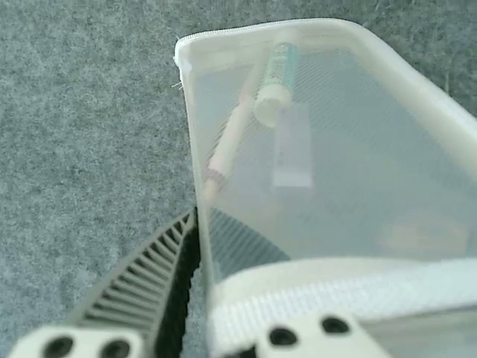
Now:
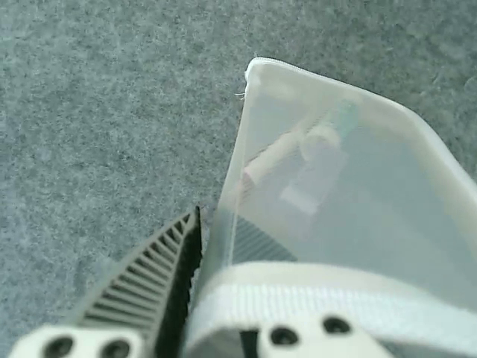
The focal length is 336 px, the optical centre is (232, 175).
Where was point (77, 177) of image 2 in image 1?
[38, 202]
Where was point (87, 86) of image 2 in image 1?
[21, 112]
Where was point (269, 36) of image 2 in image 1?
[186, 9]
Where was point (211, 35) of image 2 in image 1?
[127, 26]
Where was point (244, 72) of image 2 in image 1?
[172, 57]
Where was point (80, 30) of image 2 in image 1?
[0, 59]
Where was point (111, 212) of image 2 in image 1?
[78, 228]
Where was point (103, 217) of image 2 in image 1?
[72, 234]
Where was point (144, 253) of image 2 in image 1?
on the gripper
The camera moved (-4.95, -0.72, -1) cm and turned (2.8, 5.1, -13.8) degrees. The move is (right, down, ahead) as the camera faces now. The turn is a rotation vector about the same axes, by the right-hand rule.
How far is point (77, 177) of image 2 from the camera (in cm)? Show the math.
In image 1: (38, 202)
Lens distortion: small
Corrected for the turn = (38, 202) rotated by (-2.8, -5.1, 13.8) degrees = (-7, 167)
Shift in x = -7 - 77 = -84 px
Pixels from centre = -7 - 232 = -239 px
Depth = (focal length · move right - pixels from centre · move ahead) / shift = (336 · (-4.95) - (-239) · (-1)) / (-84) = (-1663.2 - 239) / (-84) = -1902.2 / (-84) = 22.6 cm
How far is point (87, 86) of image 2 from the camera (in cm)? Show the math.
In image 1: (21, 112)
Lens distortion: small
Corrected for the turn = (21, 112) rotated by (-2.8, -5.1, 13.8) degrees = (1, 71)
Shift in x = 1 - 87 = -86 px
Pixels from centre = 1 - 232 = -231 px
Depth = (focal length · move right - pixels from centre · move ahead) / shift = (336 · (-4.95) - (-231) · (-1)) / (-86) = (-1663.2 - 231) / (-86) = -1894.2 / (-86) = 22.0 cm
